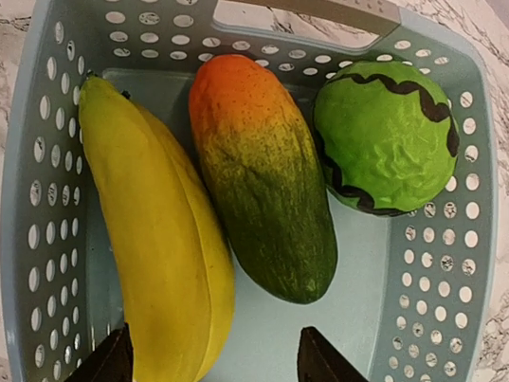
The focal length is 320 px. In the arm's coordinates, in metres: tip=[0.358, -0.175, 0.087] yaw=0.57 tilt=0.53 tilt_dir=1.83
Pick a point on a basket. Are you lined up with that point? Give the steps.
Basket: pixel (35, 183)
Spot straight below the gripper: (207, 327)
Gap right in the picture ≈ -0.059 m
Gap up in the picture ≈ 0.052 m
Picture right, in the arm's axes = (cos(yaw), sin(yaw)) = (cos(0.57), sin(0.57)) = (0.842, 0.540)
Picture up, in the arm's axes = (-sin(yaw), cos(yaw)) = (-0.540, 0.842)
Move = gap right × picture right + gap up × picture up = -0.059 × (0.842, 0.540) + 0.052 × (-0.540, 0.842) = (-0.078, 0.012) m
New position = tip + move = (0.358, -0.175) + (-0.078, 0.012) = (0.280, -0.163) m
Distance to move = √((-0.078)² + 0.012²) = 0.079 m
Lined up (within 0.02 m)? 0.079 ≥ 0.02, so no
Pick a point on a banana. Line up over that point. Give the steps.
Banana: pixel (154, 248)
Spot straight below the gripper: (207, 327)
Gap right in the picture ≈ -0.018 m
Gap up in the picture ≈ 0.031 m
Picture right, in the arm's axes = (cos(yaw), sin(yaw)) = (cos(0.57), sin(0.57)) = (0.842, 0.540)
Picture up, in the arm's axes = (-sin(yaw), cos(yaw)) = (-0.540, 0.842)
Move = gap right × picture right + gap up × picture up = -0.018 × (0.842, 0.540) + 0.031 × (-0.540, 0.842) = (-0.032, 0.016) m
New position = tip + move = (0.358, -0.175) + (-0.032, 0.016) = (0.326, -0.159) m
Distance to move = √((-0.032)² + 0.016²) = 0.036 m
Lined up before the move (within 0.02 m)? 0.036 ≥ 0.02, so no
